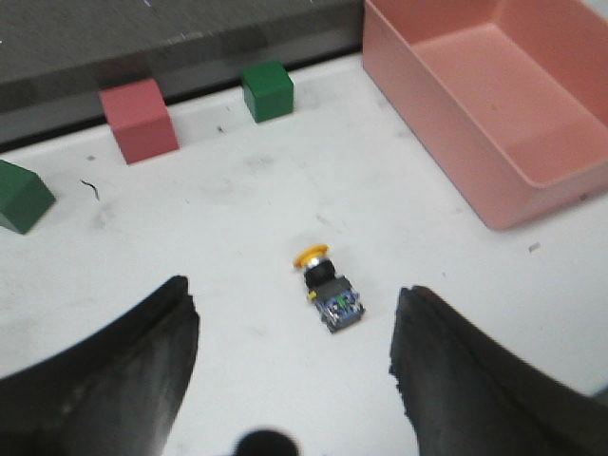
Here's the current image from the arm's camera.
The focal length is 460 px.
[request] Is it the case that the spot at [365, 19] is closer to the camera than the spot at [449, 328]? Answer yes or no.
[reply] No.
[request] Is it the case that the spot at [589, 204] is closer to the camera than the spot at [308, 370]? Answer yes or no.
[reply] No.
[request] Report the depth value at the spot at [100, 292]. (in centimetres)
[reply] About 43.4 centimetres.
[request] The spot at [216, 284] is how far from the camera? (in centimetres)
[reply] About 44.3 centimetres.
